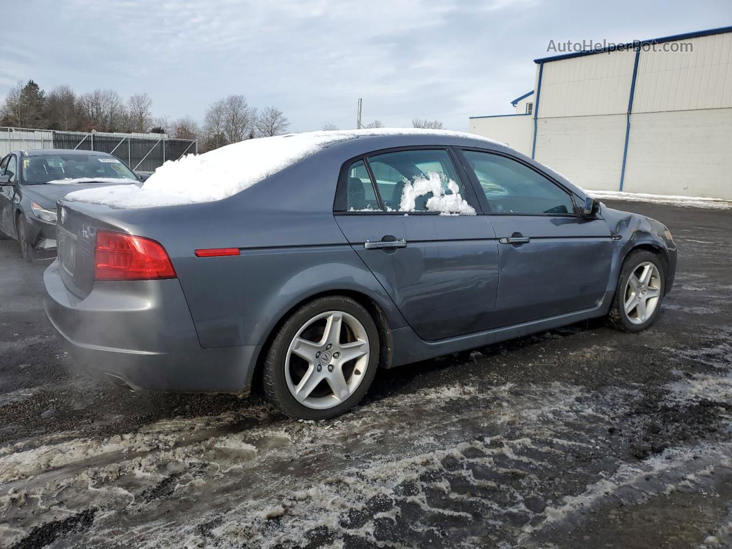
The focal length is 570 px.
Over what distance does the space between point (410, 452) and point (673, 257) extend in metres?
3.48

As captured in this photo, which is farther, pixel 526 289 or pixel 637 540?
pixel 526 289

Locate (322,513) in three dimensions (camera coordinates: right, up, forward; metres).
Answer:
(-0.17, -0.95, 2.26)

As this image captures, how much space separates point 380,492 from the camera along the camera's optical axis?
7.90 ft

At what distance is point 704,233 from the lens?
12.2m

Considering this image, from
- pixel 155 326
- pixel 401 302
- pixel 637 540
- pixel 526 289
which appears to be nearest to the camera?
pixel 637 540

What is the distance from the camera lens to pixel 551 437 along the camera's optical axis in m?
2.92

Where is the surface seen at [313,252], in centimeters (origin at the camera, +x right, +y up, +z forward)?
(-27, 11, 289)

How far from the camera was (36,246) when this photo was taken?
7172 mm

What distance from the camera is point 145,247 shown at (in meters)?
2.57

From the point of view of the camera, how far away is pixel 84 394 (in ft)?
11.2

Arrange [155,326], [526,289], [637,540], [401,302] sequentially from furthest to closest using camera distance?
[526,289]
[401,302]
[155,326]
[637,540]

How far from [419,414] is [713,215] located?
17.9 m

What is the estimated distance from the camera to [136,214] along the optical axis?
8.67 feet

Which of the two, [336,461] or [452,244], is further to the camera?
[452,244]

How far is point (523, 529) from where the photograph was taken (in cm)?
219

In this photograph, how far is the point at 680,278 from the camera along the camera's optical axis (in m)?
7.11

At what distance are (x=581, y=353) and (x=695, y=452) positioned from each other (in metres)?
1.53

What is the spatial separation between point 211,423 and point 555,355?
2.53m

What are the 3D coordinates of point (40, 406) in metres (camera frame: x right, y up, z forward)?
(-1.85, -0.75, 3.24)

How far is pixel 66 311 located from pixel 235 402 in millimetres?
1040

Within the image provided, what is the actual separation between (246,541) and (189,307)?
105 centimetres

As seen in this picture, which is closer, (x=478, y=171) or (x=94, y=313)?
(x=94, y=313)
